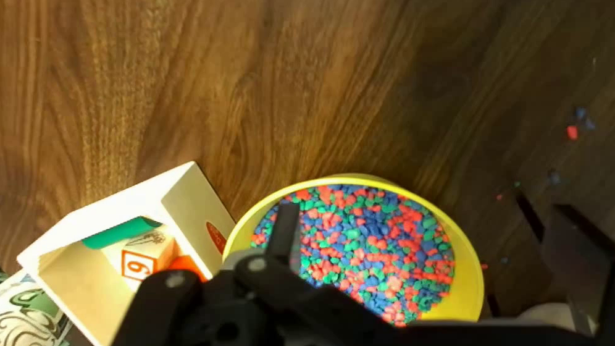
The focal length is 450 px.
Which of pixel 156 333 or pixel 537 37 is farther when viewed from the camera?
pixel 537 37

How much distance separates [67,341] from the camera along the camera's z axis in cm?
46.3

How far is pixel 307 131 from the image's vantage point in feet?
1.074

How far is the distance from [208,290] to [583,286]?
10.7 centimetres

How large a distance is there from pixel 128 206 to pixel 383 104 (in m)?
0.190

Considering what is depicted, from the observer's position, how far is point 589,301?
12.6cm

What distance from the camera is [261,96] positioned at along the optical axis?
0.321 meters

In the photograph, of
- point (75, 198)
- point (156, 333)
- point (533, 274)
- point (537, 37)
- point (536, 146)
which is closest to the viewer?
point (156, 333)

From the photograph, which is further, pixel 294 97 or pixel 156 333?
pixel 294 97

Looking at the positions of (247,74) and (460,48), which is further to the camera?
(247,74)

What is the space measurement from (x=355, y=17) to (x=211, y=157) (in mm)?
150

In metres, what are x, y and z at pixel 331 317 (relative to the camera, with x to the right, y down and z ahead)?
(0.005, 0.028, 0.088)

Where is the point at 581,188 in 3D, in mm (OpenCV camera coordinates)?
(196, 11, 312)

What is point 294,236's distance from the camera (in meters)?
0.135

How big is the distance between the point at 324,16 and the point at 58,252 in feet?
0.897

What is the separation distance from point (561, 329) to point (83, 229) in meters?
0.316

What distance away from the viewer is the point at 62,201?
0.394 meters

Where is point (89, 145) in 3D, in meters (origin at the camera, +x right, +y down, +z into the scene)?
(-0.169, -0.021, 0.364)

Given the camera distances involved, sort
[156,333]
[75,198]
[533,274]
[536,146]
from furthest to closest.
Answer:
1. [75,198]
2. [533,274]
3. [536,146]
4. [156,333]

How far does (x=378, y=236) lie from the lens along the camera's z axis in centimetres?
32.1

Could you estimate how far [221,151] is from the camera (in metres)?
0.347

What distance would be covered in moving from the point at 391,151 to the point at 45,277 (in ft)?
0.905

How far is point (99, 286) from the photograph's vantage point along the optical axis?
1.298 ft
